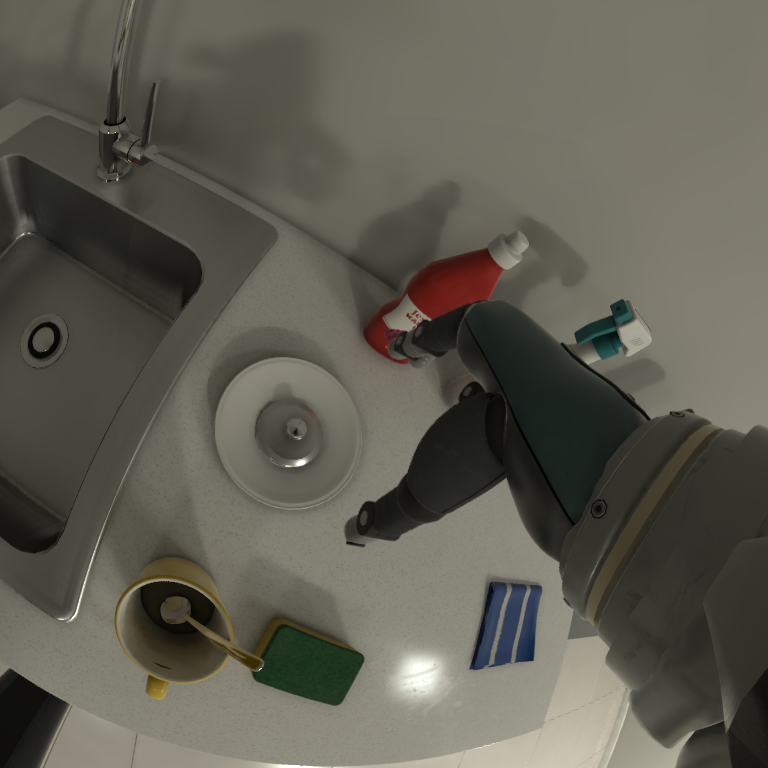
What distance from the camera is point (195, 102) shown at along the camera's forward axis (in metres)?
0.272

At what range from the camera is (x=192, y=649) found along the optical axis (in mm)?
177

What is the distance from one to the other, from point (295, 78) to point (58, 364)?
48.6 centimetres

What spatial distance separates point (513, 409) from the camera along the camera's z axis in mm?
87

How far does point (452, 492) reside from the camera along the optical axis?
4.13 inches

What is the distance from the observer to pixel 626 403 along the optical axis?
0.233 ft

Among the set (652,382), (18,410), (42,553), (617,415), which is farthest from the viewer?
(652,382)

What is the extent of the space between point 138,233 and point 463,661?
0.688 m

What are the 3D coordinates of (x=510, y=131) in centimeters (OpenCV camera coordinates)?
(12.2, -24.4, 25.1)

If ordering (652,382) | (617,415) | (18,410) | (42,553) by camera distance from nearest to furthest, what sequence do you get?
(617,415)
(42,553)
(18,410)
(652,382)

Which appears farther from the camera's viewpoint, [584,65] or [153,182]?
[153,182]

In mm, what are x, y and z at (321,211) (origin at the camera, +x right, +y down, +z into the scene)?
(-80, -221, 395)

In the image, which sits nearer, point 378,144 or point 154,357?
point 154,357

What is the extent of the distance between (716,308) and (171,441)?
670mm

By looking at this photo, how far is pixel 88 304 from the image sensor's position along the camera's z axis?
38.0 cm

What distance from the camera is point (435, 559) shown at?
36.7cm

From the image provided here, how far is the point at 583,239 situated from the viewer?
321 mm

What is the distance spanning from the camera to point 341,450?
34.0cm

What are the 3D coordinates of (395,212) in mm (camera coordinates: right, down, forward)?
(14, -205, 372)

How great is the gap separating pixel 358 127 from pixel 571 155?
220 mm

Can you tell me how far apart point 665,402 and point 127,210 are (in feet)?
2.943

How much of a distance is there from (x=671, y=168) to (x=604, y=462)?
366mm

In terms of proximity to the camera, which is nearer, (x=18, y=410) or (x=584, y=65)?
(x=584, y=65)
